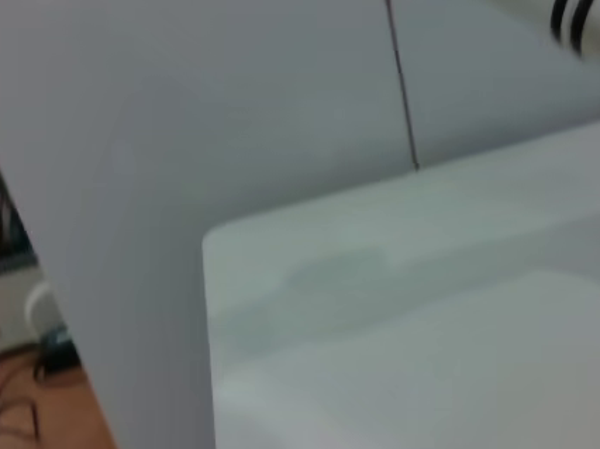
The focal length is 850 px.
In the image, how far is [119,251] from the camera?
2.804 feet

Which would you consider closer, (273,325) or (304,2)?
(273,325)

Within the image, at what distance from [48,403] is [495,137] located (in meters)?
1.149

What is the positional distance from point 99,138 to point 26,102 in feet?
0.231

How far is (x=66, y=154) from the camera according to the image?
2.653 ft

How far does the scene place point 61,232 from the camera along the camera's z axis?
2.764 ft

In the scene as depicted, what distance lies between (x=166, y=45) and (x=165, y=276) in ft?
0.768

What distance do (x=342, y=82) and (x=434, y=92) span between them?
0.295 feet

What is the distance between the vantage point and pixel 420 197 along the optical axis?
716mm

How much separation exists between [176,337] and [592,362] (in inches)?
20.42

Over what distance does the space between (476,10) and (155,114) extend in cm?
31.3

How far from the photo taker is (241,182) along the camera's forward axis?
835mm

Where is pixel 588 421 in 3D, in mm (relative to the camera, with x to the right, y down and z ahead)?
(148, 101, 436)

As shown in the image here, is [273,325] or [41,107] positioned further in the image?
[41,107]

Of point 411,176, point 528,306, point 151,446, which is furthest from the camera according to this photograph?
point 151,446

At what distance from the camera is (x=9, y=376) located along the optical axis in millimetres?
1768

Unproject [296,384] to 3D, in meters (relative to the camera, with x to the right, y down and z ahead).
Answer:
(-0.002, 0.100, 0.528)

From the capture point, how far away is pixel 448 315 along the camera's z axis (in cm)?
55.4

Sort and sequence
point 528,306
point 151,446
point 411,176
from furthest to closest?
1. point 151,446
2. point 411,176
3. point 528,306

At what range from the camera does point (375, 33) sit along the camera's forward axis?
2.582 ft

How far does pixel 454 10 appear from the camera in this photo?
787mm

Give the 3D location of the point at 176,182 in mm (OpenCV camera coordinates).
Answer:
(-119, -41, 828)
